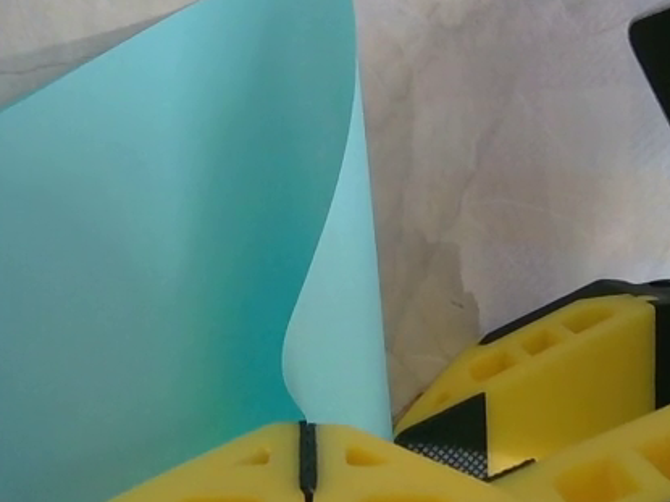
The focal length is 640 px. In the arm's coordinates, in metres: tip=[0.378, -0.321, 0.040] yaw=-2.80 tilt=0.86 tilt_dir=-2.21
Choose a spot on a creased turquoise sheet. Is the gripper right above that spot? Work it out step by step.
Creased turquoise sheet: pixel (99, 283)
Spot straight below the gripper: (258, 439)
Offset right in the picture ≈ -0.024 m
Offset up in the picture ≈ 0.027 m
Picture right, in the arm's axes = (cos(yaw), sin(yaw)) = (cos(-2.80), sin(-2.80)) = (-0.942, -0.335)
Picture up, in the arm's axes = (-sin(yaw), cos(yaw)) = (0.335, -0.942)
Move = offset right × picture right + offset up × picture up = -0.024 × (-0.942, -0.335) + 0.027 × (0.335, -0.942) = (0.032, -0.017) m
Target = tip + move = (0.378, -0.321) + (0.032, -0.017) = (0.410, -0.338) m
Distance to move = √(0.032² + (-0.017)²) = 0.036 m
Lined up (within 0.02 m)? 0.036 ≥ 0.02, so no
